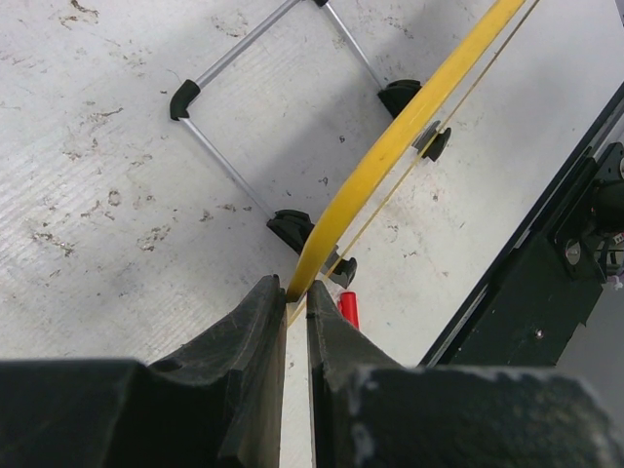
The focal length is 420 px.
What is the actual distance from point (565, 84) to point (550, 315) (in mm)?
266

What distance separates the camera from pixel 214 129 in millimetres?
275

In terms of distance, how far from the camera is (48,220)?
22.7 cm

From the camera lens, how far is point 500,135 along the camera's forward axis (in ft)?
1.400

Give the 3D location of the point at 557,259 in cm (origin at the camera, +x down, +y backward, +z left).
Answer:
(2.9, -46.8, -27.3)

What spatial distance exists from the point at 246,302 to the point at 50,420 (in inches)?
3.28

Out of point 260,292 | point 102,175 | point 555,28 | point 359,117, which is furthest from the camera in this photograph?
point 555,28

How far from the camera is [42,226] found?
22.6cm

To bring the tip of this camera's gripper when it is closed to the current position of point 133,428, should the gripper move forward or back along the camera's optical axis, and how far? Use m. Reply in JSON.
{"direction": "back", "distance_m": 0.116}

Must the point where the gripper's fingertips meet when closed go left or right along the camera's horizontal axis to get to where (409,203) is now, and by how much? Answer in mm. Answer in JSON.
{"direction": "right", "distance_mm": 90}

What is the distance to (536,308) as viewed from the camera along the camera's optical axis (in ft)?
1.474

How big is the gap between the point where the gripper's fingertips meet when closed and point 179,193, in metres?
0.145

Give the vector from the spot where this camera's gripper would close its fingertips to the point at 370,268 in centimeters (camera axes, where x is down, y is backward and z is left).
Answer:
(0.9, -19.0, -5.3)

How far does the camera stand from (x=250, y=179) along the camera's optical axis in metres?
0.288

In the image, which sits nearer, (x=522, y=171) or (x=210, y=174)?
(x=210, y=174)

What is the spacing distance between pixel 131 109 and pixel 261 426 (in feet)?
0.740

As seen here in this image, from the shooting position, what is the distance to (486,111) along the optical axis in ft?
1.363

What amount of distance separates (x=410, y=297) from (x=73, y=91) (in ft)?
0.942

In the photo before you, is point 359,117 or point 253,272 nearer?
point 253,272

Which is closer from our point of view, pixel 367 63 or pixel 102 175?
pixel 102 175

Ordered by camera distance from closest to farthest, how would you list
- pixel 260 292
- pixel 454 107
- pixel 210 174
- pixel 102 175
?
pixel 260 292 → pixel 102 175 → pixel 210 174 → pixel 454 107

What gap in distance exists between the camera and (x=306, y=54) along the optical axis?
0.312 m

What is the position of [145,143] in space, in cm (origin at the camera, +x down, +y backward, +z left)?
(-5.4, -25.4, 10.0)

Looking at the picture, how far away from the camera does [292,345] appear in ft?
0.428

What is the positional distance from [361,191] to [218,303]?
211 millimetres

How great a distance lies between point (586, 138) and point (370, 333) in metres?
0.388

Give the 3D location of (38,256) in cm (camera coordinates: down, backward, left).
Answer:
(1.2, -22.5, 14.8)
